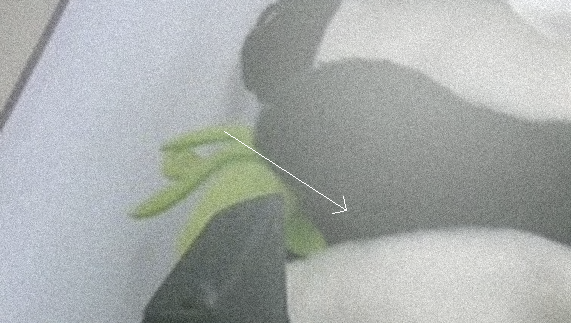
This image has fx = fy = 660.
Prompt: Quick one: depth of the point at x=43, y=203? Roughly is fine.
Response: 10 in

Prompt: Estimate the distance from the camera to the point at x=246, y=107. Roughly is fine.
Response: 11 in

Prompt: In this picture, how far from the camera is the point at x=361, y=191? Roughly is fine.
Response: 6 in

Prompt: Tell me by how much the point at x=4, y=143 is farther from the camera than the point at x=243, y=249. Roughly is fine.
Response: 7 in

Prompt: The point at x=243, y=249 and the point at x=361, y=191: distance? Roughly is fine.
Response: 2 in

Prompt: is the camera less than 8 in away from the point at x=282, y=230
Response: yep

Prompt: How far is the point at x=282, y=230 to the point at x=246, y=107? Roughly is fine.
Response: 7 in

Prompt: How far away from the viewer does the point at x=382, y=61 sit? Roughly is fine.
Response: 6 in

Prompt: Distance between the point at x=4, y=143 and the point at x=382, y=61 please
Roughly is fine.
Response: 7 in

